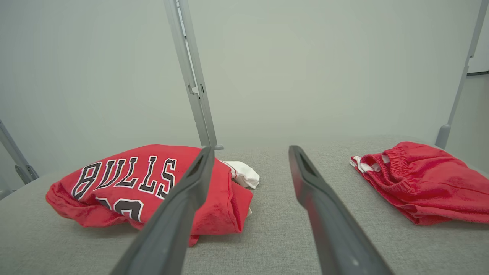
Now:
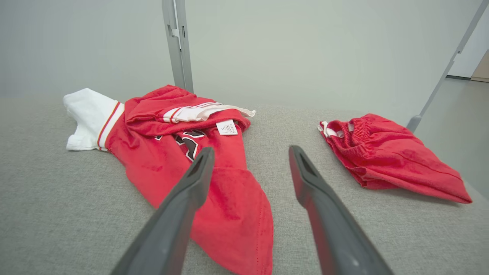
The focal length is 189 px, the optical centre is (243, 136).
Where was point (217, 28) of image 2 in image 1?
[231, 80]
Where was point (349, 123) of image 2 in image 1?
[382, 154]
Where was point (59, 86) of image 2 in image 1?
[95, 151]
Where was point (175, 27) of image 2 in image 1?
[195, 85]
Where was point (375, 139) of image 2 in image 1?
[415, 169]
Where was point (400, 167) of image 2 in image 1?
[449, 197]
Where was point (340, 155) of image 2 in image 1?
[383, 191]
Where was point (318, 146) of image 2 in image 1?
[356, 184]
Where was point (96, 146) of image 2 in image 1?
hidden
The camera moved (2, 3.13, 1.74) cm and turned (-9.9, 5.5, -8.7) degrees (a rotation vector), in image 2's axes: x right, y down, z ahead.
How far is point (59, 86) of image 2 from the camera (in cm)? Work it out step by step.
In image 1: (95, 151)
Lens distortion: too large to triangulate
Depth: about 78.7 cm
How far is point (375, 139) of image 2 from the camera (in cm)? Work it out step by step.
In image 1: (415, 169)
Lens distortion: too large to triangulate
Depth: about 28.7 cm
